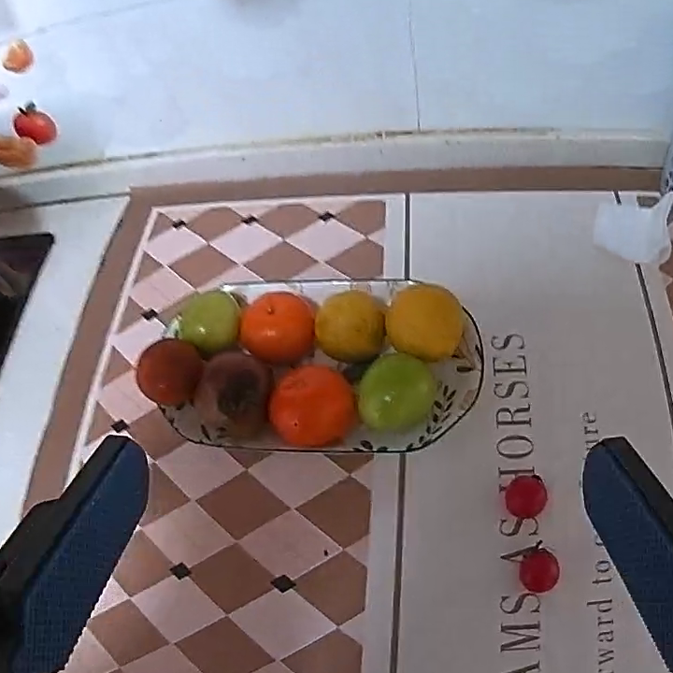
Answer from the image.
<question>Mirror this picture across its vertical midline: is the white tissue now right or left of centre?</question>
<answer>Left.</answer>
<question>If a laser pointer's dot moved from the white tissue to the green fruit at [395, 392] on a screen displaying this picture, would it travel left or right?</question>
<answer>Left.</answer>
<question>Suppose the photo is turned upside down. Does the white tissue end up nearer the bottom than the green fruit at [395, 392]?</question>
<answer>Yes.</answer>
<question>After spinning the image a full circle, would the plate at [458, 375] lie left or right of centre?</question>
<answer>Right.</answer>
